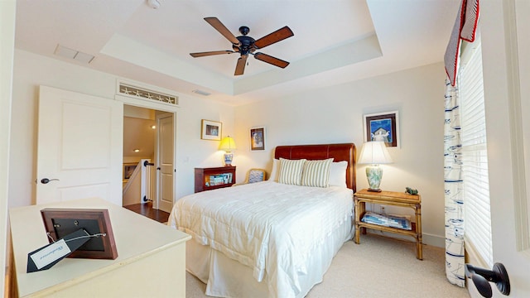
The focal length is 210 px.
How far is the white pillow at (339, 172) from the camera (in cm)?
307.2
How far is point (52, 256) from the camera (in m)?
0.711
